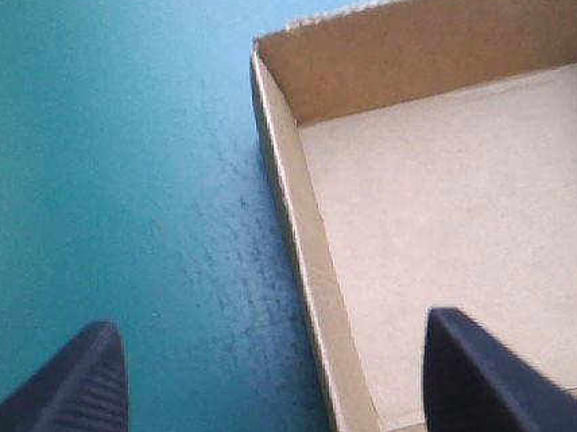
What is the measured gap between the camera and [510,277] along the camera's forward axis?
1.268 feet

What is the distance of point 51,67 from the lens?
41.5 cm

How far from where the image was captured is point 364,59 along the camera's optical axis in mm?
340

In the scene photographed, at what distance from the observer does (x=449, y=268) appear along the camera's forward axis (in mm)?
387

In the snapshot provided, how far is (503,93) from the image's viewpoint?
1.350ft

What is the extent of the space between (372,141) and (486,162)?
0.068 meters

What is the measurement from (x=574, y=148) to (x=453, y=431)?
0.340 metres

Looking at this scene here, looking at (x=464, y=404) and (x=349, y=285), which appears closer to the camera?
(x=464, y=404)

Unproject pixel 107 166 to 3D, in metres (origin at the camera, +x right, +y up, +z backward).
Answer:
(-0.110, 0.030, -0.401)

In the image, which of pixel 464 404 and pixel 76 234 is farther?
pixel 76 234

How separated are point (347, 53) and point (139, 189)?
15.2cm

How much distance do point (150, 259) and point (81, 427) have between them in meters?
0.297

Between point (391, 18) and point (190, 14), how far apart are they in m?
0.166

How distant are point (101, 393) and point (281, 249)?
0.287 metres

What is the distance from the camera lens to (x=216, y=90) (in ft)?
1.354

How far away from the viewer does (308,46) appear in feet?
1.024

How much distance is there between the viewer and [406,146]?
404 millimetres

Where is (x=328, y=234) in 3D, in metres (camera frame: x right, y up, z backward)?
(0.023, -0.011, -0.391)

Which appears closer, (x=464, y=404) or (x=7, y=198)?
(x=464, y=404)

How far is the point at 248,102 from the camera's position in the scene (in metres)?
0.412

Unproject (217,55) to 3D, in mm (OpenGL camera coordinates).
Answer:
(-45, 102, -418)
